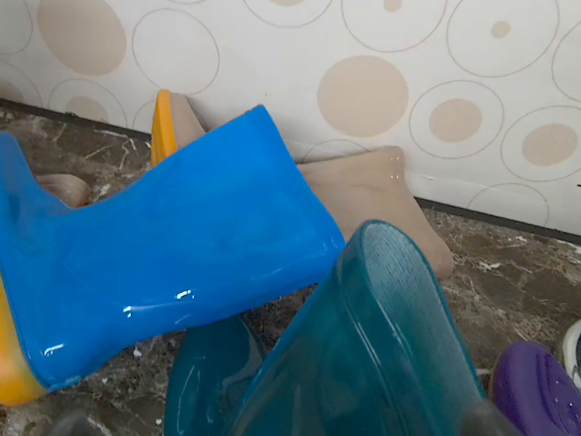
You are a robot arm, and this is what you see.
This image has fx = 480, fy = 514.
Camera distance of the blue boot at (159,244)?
15.2in
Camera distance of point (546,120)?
21.2in
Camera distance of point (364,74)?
20.9in
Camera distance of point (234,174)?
16.6in
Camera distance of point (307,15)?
19.2in
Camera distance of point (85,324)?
13.8in
